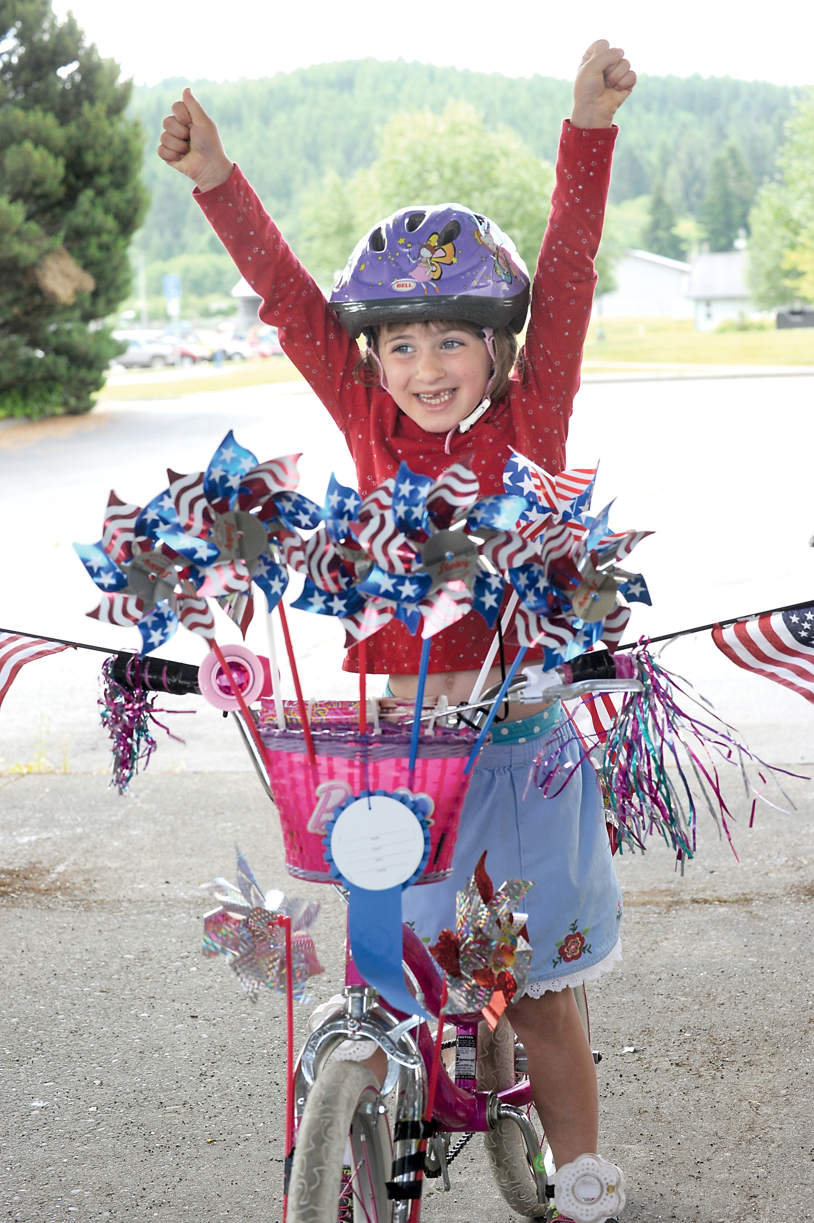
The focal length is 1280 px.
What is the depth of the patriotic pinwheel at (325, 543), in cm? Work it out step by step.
Edges: (332, 474), (357, 612)
Physical size: about 16.1 cm
Size in the image = sqrt((357 - 332)^2 + (612 - 474)^2) = 140 px
Depth = focal length * physical size / size in the image = 1280 * 16.1 / 140 = 147.2 cm
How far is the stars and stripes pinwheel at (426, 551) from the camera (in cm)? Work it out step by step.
Edges: (425, 477), (425, 640)
Physical size: about 18.2 cm
Size in the image = 640 - 477 = 163 px
Depth = focal length * physical size / size in the image = 1280 * 18.2 / 163 = 142.9 cm
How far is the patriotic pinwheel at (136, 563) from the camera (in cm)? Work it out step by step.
Edges: (152, 499), (151, 652)
Physical size: about 17.3 cm
Size in the image = sqrt((152 - 151)^2 + (652 - 499)^2) = 153 px
Depth = focal length * physical size / size in the image = 1280 * 17.3 / 153 = 144.7 cm
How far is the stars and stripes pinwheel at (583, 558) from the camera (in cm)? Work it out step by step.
Edges: (574, 468), (572, 657)
Physical size: about 22.1 cm
Size in the image = sqrt((574 - 572)^2 + (657 - 468)^2) = 189 px
Depth = focal length * physical size / size in the image = 1280 * 22.1 / 189 = 149.7 cm
